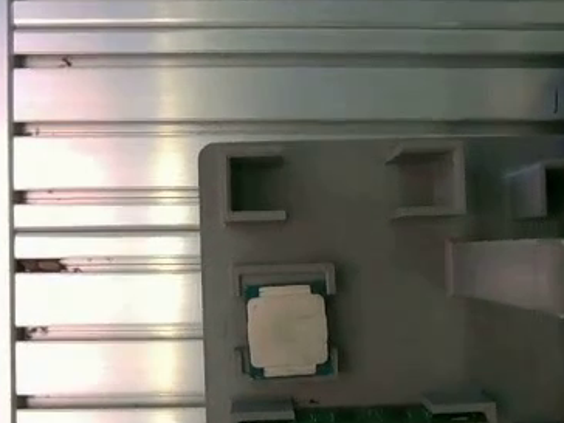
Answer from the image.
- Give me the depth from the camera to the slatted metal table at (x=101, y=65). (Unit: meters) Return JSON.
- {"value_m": 0.360}
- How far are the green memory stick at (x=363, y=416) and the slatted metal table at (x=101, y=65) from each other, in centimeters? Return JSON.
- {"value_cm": 25.1}
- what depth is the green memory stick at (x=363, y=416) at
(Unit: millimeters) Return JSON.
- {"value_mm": 339}
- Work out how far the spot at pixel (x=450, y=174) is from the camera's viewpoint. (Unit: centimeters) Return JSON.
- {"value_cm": 32.7}
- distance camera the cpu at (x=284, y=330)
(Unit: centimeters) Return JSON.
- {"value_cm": 33.3}
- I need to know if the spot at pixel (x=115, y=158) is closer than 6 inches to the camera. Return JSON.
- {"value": false}
